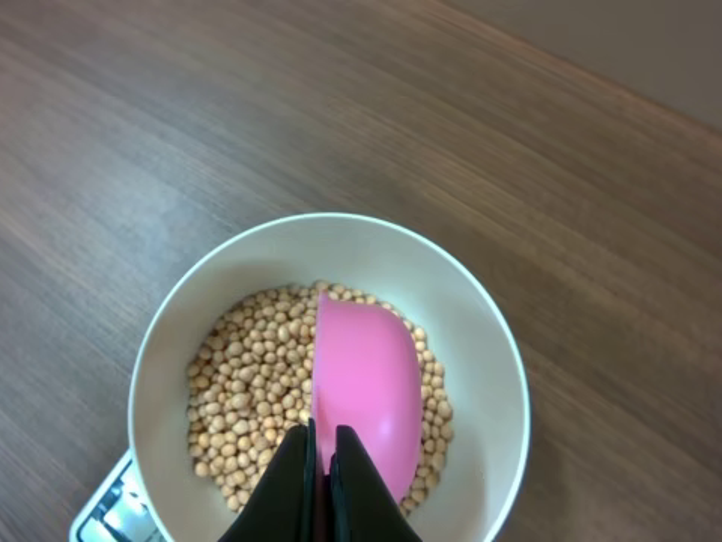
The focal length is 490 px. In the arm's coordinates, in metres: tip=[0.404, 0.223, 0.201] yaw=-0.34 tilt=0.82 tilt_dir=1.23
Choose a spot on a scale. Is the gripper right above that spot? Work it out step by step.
Scale: at (115, 520)
Where the gripper would land: (324, 465)
Offset right in the image ≈ -0.115 m
Offset up in the image ≈ -0.030 m
Image right, in the arm's axes = (cos(yaw), sin(yaw)) = (cos(-0.34), sin(-0.34)) = (0.943, -0.333)
Image up, in the arm's axes = (-sin(yaw), cos(yaw)) = (0.333, 0.943)
Move = offset right × image right + offset up × image up = -0.115 × (0.943, -0.333) + (-0.030) × (0.333, 0.943) = (-0.118, 0.010) m
Target = tip + move = (0.404, 0.223) + (-0.118, 0.010) = (0.286, 0.233) m
Length of the move = √((-0.118)² + 0.010²) = 0.118 m
Lined up (within 0.02 m)? 0.118 ≥ 0.02, so no
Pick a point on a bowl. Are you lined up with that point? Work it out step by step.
Bowl: at (355, 250)
Where the gripper would land: (324, 465)
Offset right in the image ≈ 0.016 m
Offset up in the image ≈ 0.101 m
Image right, in the arm's axes = (cos(yaw), sin(yaw)) = (cos(-0.34), sin(-0.34)) = (0.943, -0.333)
Image up, in the arm's axes = (-sin(yaw), cos(yaw)) = (0.333, 0.943)
Move = offset right × image right + offset up × image up = 0.016 × (0.943, -0.333) + 0.101 × (0.333, 0.943) = (0.049, 0.090) m
Target = tip + move = (0.404, 0.223) + (0.049, 0.090) = (0.453, 0.313) m
Length of the move = √(0.049² + 0.090²) = 0.102 m
Lined up (within 0.02 m)? 0.102 ≥ 0.02, so no
